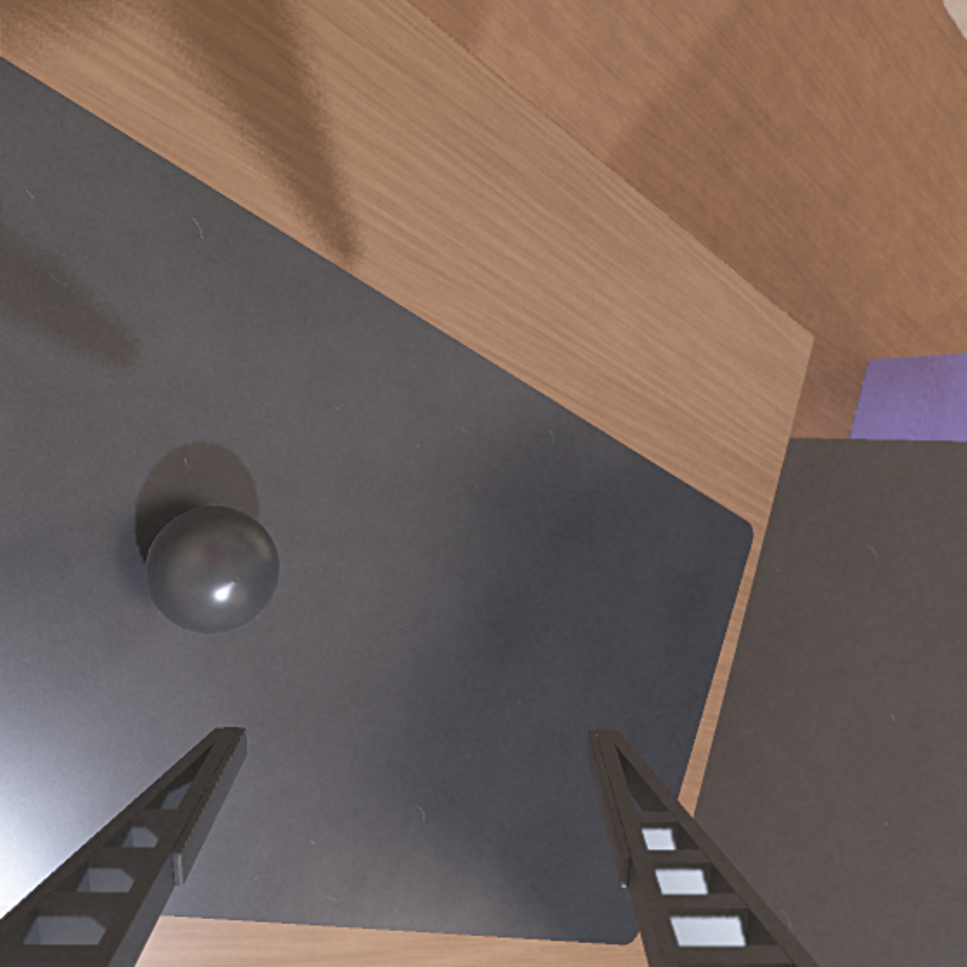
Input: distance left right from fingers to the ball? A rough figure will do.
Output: left: 0.06 metres
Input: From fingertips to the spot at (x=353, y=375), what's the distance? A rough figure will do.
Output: 0.17 metres
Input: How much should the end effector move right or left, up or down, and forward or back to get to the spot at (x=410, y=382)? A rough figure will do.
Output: left: 0.01 metres, up: 0.06 metres and forward: 0.17 metres
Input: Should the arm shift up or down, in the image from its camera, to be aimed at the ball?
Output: up
